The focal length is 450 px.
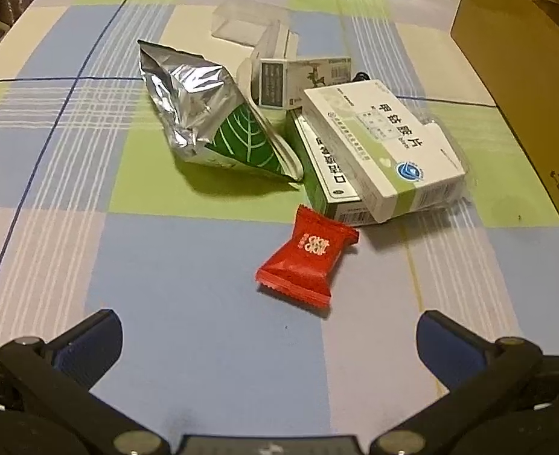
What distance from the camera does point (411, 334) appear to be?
10.79 inches

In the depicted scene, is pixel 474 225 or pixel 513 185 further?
pixel 513 185

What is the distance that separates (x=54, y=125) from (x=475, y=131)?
407 mm

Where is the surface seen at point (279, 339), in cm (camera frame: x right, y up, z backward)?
(0.0, -6.7, -26.4)

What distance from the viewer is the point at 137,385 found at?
235 millimetres

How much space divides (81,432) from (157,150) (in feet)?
1.03

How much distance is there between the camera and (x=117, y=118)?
373 millimetres

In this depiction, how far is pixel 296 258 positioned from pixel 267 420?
100 mm

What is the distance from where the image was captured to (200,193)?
32.8cm

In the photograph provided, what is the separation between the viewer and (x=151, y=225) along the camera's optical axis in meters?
0.30

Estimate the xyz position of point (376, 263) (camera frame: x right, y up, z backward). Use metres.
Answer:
(0.067, -0.025, -0.306)

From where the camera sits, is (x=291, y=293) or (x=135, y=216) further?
(x=135, y=216)

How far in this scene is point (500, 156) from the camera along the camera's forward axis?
40.1 centimetres

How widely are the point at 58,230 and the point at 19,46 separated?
0.29 metres

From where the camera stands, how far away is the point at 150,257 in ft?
0.94

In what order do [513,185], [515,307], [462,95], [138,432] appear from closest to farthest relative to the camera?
[138,432]
[515,307]
[513,185]
[462,95]

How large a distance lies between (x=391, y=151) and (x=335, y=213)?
0.186 feet

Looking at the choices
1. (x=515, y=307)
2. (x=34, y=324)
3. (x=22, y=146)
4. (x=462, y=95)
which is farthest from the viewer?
(x=462, y=95)

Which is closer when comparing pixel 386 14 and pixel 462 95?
pixel 462 95

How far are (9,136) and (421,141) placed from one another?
1.126 ft

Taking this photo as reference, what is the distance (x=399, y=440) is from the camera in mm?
62

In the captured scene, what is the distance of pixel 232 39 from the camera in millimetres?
467

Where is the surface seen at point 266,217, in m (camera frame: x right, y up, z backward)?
(-0.009, 0.007, -0.321)
